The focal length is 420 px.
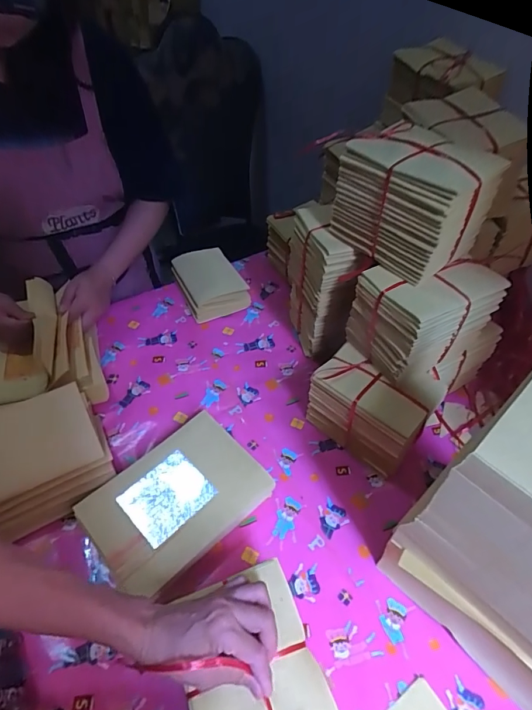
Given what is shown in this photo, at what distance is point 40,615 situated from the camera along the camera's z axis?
1.157 ft

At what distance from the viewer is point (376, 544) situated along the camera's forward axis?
58.8cm

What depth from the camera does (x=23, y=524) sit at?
57.4 cm

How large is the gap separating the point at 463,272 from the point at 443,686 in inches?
19.77

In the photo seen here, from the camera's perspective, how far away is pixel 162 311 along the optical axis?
87.6cm

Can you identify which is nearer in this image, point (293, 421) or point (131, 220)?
point (293, 421)

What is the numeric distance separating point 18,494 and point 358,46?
1.203 m

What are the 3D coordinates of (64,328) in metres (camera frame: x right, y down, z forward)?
(-0.348, -0.045, 0.725)

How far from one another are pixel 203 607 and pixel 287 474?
0.288 metres

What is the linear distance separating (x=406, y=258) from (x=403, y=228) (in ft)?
0.126

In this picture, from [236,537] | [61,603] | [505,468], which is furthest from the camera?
[236,537]

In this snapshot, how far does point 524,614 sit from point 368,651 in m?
0.223

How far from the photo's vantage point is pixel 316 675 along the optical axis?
15.69 inches

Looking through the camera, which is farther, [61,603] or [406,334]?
[406,334]

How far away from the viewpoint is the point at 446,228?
481 millimetres

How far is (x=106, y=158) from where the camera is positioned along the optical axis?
732 mm

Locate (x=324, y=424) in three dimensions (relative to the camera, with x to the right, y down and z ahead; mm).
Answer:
(94, 111, 674)

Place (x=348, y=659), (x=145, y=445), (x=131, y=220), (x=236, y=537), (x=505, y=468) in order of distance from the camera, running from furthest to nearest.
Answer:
(x=131, y=220), (x=145, y=445), (x=236, y=537), (x=348, y=659), (x=505, y=468)

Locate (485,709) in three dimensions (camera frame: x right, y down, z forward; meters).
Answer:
(0.247, 0.399, 0.473)

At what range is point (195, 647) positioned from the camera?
1.189 ft

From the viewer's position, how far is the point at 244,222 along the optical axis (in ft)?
5.450

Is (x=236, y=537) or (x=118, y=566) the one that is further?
(x=236, y=537)

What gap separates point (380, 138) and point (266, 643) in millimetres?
571
